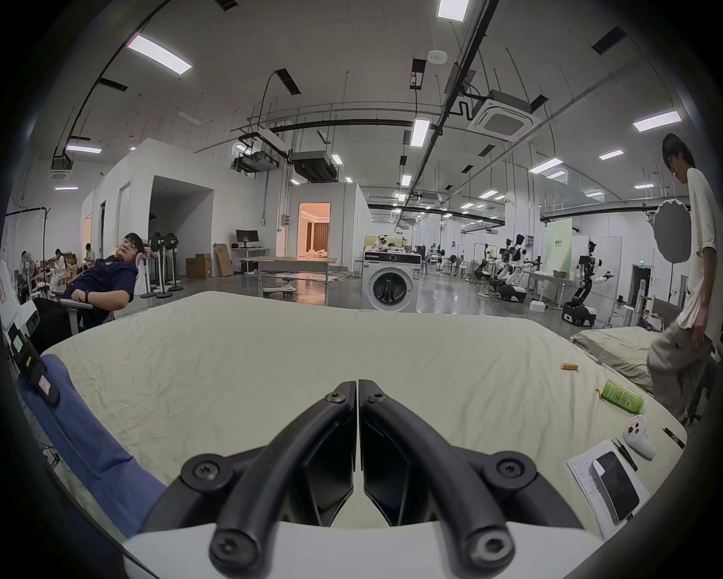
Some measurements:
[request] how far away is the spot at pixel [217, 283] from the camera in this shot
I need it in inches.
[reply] 166.0
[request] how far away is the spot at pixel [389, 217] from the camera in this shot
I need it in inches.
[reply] 327.2
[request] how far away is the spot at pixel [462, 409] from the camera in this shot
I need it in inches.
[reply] 14.7
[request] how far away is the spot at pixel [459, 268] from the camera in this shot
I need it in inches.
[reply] 300.1
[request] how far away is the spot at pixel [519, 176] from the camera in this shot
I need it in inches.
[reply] 207.8
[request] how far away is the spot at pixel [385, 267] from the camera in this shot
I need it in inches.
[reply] 85.2
